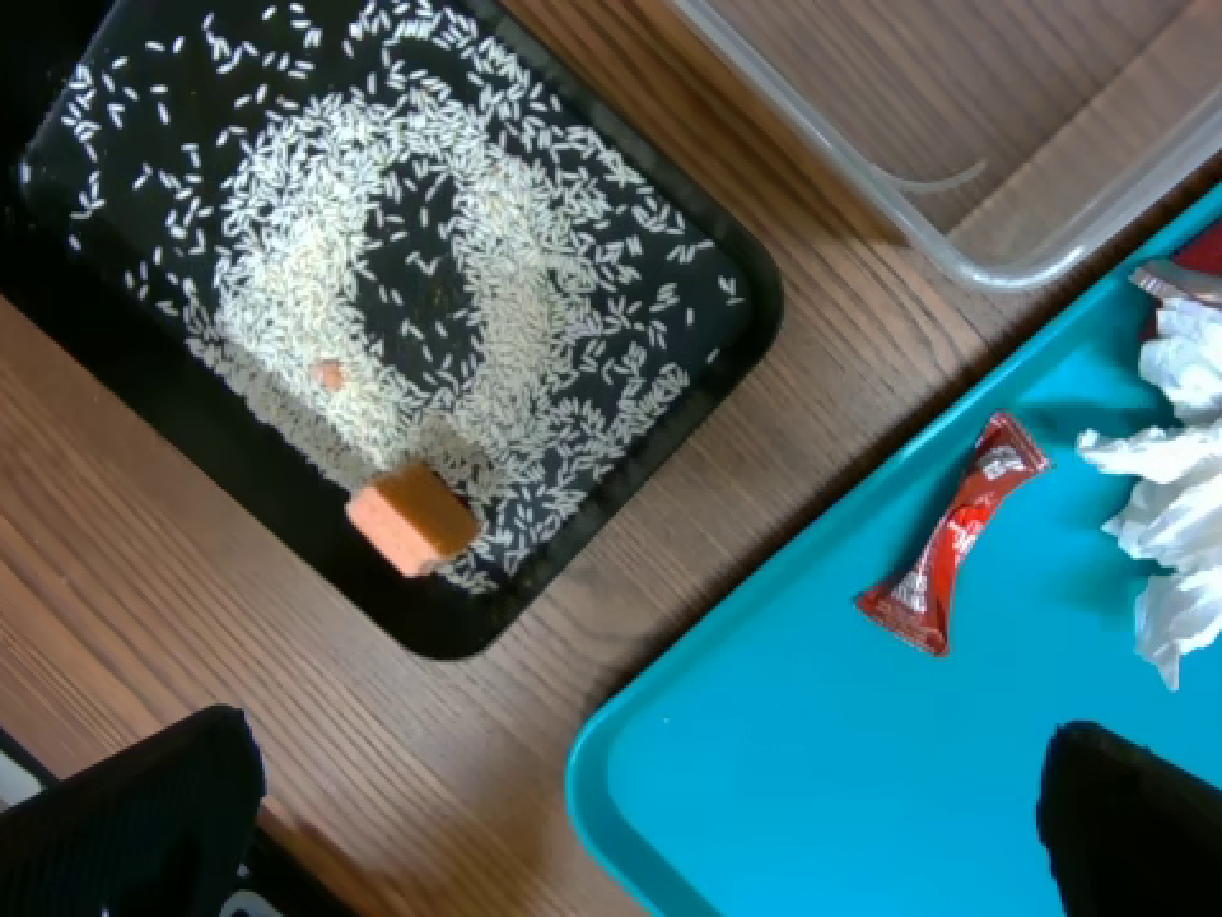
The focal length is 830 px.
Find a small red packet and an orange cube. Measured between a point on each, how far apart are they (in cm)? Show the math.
Small red packet: pixel (907, 607), depth ≈ 29.1 cm
Orange cube: pixel (408, 513), depth ≈ 28.9 cm
Gap in the image plane ≈ 17.8 cm
Depth gap = 29.1 - 28.9 = 0.2 cm
Distance = √(gap in the image plane² + depth gap²) = √(17.8² + 0.2²) = 17.8 cm
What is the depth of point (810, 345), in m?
0.297
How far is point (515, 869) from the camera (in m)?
0.363
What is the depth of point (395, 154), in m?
0.296
